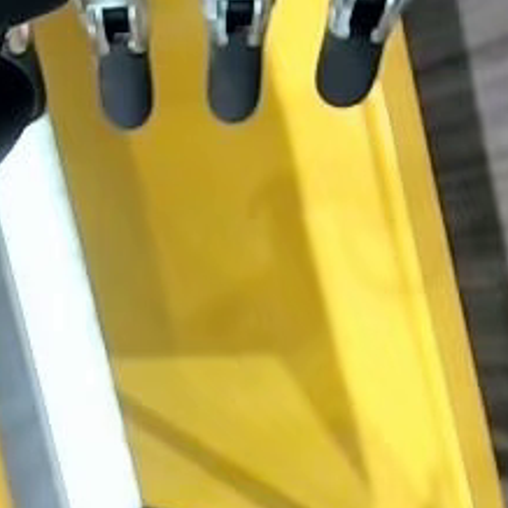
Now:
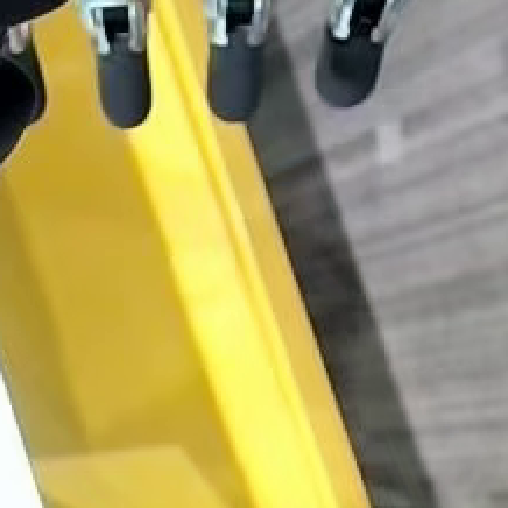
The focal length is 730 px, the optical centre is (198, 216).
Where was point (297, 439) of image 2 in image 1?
[420, 359]
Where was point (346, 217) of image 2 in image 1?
[486, 126]
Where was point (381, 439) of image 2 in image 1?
[496, 374]
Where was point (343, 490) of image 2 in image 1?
[466, 426]
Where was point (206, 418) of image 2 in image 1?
[311, 327]
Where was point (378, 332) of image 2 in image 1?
[507, 258]
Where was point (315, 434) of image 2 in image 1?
[443, 356]
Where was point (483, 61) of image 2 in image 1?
out of view
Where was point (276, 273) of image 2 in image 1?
[416, 173]
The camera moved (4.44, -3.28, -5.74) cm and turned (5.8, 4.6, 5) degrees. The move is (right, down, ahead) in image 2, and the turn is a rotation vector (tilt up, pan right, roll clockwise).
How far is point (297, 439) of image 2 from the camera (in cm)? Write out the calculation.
In image 1: (420, 359)
Lens distortion: small
Without the rotation = (420, 359) rotated by (-5.8, -4.6, -5) degrees = (377, 416)
Shift in x = 377 - 297 = 80 px
Pixels from centre = 377 - 198 = 179 px
Depth = (focal length * move right - pixels from centre * move ahead) / shift = (730 * 4.44 - 179 * (-5.74)) / 80 = (3241.2 - (-1027.46)) / 80 = 4268.66 / 80 = 53.4 cm
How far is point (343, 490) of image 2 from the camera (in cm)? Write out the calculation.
In image 1: (466, 426)
Lens distortion: small
Without the rotation = (466, 426) rotated by (-5.8, -4.6, -5) degrees = (429, 479)
Shift in x = 429 - 343 = 86 px
Pixels from centre = 429 - 198 = 231 px
Depth = (focal length * move right - pixels from centre * move ahead) / shift = (730 * 4.44 - 231 * (-5.74)) / 86 = (3241.2 - (-1325.94)) / 86 = 4567.14 / 86 = 53.1 cm
